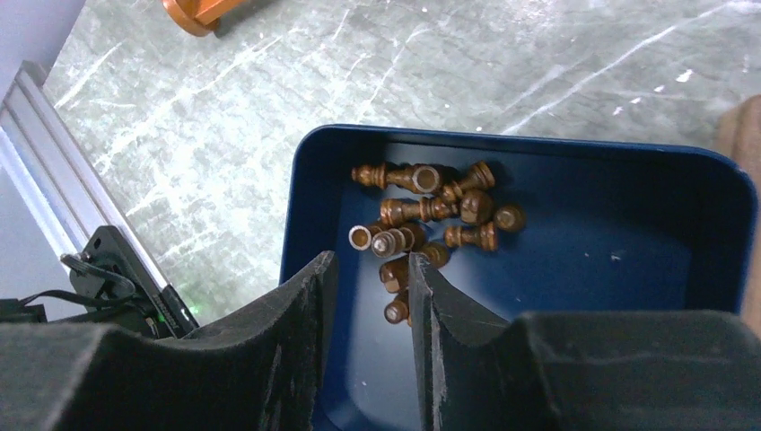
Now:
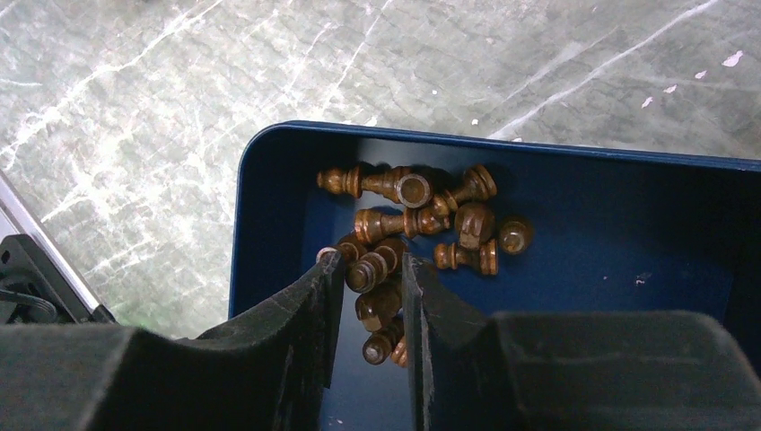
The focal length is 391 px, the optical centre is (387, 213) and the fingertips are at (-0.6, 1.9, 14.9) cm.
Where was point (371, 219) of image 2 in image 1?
[394, 206]
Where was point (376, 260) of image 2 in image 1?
[396, 234]
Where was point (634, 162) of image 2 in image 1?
[610, 152]
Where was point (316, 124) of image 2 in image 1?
[353, 125]
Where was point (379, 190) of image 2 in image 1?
[400, 183]
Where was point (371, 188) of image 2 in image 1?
[394, 181]
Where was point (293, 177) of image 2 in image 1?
[332, 175]
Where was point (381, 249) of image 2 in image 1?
[401, 229]
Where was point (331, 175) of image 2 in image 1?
[363, 170]
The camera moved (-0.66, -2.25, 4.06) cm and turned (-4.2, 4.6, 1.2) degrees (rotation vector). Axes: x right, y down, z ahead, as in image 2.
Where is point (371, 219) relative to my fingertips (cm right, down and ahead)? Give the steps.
Match in image 1: (394, 206)
Lens distortion: small
With the camera's turn undone = (394, 206) rotated by (4.2, -4.6, -1.2) degrees = (362, 177)
Parallax in y = 177 − 219 = -42 px
Pixels from centre = 177 − 213 = -36 px
Depth = (focal length × move down − pixels from centre × move ahead) ÷ parallax = (391 × (-2.25) − (-36) × 4.06) ÷ (-42) = (-879.75 − (-146.16)) ÷ (-42) = -733.59 ÷ (-42) = 17.5 cm
Right of the camera = (x − centre x) × depth ÷ focal length = (371 − 387) × 17.5 ÷ 391 = -0.7 cm
Down from the camera = (y − centre y) × depth ÷ focal length = (219 − 213) × 17.5 ÷ 391 = 0.3 cm
Offset = (right, down, depth) − fingertips = (-0.7, 0.3, 17.5) − (-0.6, 1.9, 14.9) = (-0.1, -1.6, 2.6) cm
Would the fingertips close on that exact spot? no
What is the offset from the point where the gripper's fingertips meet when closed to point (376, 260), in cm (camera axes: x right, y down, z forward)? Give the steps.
Match in image 1: (396, 234)
Lens distortion: small
With the camera's turn undone = (396, 234) rotated by (4.2, -4.6, -1.2) degrees = (365, 205)
Parallax in y = 205 − 260 = -55 px
Pixels from centre = 205 − 213 = -8 px
Depth = (focal length × move down − pixels from centre × move ahead) ÷ parallax = (391 × (-2.25) − (-8) × 4.06) ÷ (-55) = (-879.75 − (-32.48)) ÷ (-55) = -847.27 ÷ (-55) = 15.4 cm
Right of the camera = (x − centre x) × depth ÷ focal length = (376 − 387) × 15.4 ÷ 391 = -0.4 cm
Down from the camera = (y − centre y) × depth ÷ focal length = (260 − 213) × 15.4 ÷ 391 = 1.9 cm
Offset = (right, down, depth) − fingertips = (-0.4, 1.9, 15.4) − (-0.6, 1.9, 14.9) = (0.2, 0.0, 0.5) cm
Would the fingertips close on that exact spot? yes
